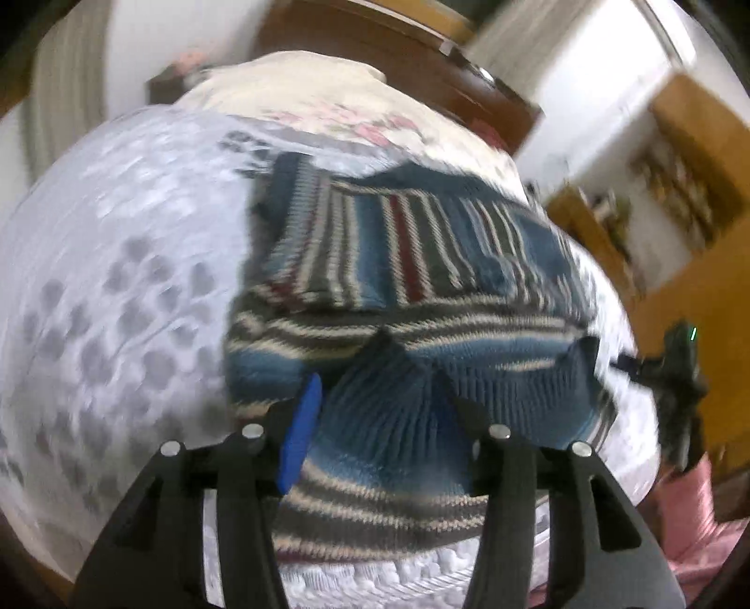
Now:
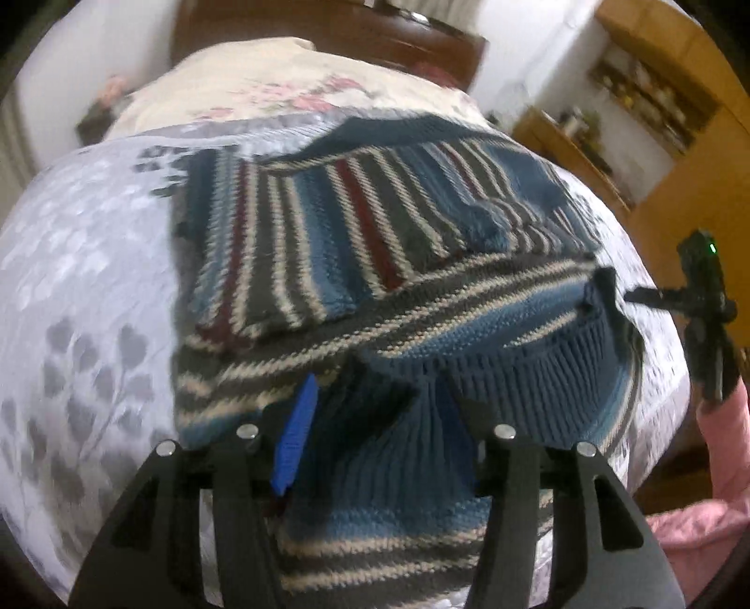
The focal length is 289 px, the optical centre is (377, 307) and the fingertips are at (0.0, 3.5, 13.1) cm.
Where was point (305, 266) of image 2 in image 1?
[351, 266]
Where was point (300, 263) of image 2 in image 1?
[348, 263]
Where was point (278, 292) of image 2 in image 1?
[329, 278]
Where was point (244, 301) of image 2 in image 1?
[307, 274]
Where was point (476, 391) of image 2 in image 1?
[459, 391]
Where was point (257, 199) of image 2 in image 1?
[325, 206]
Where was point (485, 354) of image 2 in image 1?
[473, 368]
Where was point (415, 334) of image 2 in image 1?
[422, 339]
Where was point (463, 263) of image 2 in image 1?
[470, 297]
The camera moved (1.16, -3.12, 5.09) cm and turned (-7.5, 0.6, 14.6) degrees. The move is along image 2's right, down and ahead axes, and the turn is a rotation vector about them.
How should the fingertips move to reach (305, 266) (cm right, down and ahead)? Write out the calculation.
Match in image 1: (351, 266)
Lens distortion: small
With the camera's turn undone = (351, 266) rotated by (7.5, -0.6, -14.6) degrees = (333, 235)
Parallax in y = 235 - 266 = -31 px
Pixels from centre = 235 - 307 = -72 px
Depth = (focal length * move down - pixels from centre * move ahead) / parallax = (289 * (-3.12) - (-72) * 5.09) / (-31) = (-901.68 - (-366.48)) / (-31) = -535.2 / (-31) = 17.3 cm
Right of the camera: about -4.4 cm
Down from the camera: about -2.6 cm
From the fingertips = (right, down, depth) - fingertips = (-4.4, -2.6, 17.3) - (0.0, 3.5, 13.1) = (-4.4, -6.1, 4.2) cm
Between the fingers? no
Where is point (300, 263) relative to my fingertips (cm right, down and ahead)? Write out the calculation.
Match in image 1: (348, 263)
Lens distortion: small
With the camera's turn undone = (348, 263) rotated by (7.5, -0.6, -14.6) degrees = (329, 233)
Parallax in y = 233 - 263 = -30 px
Pixels from centre = 233 - 307 = -74 px
Depth = (focal length * move down - pixels from centre * move ahead) / parallax = (289 * (-3.12) - (-74) * 5.09) / (-30) = (-901.68 - (-376.66)) / (-30) = -525.02 / (-30) = 17.5 cm
Right of the camera: about -4.8 cm
Down from the camera: about -2.8 cm
From the fingertips = (right, down, depth) - fingertips = (-4.8, -2.8, 17.5) - (0.0, 3.5, 13.1) = (-4.8, -6.3, 4.4) cm
Between the fingers? no
